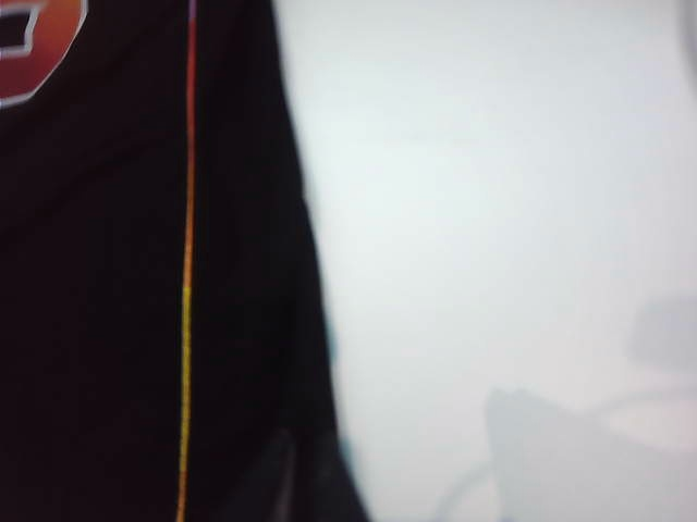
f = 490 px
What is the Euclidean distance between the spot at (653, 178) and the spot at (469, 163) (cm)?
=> 7.5 cm
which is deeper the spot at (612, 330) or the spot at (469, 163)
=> the spot at (469, 163)
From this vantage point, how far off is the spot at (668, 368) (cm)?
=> 18.5 cm
